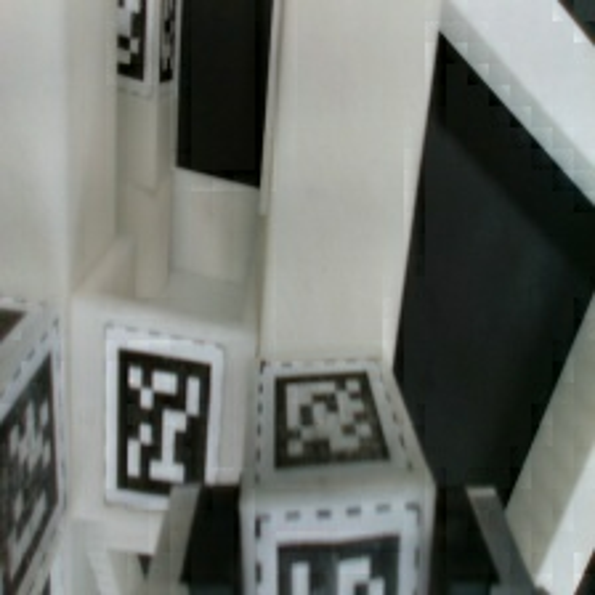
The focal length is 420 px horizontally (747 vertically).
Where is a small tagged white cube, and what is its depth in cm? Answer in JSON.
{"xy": [163, 391], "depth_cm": 9.0}
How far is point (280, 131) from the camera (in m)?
0.08
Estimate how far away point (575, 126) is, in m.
0.16
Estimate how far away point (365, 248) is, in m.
0.08
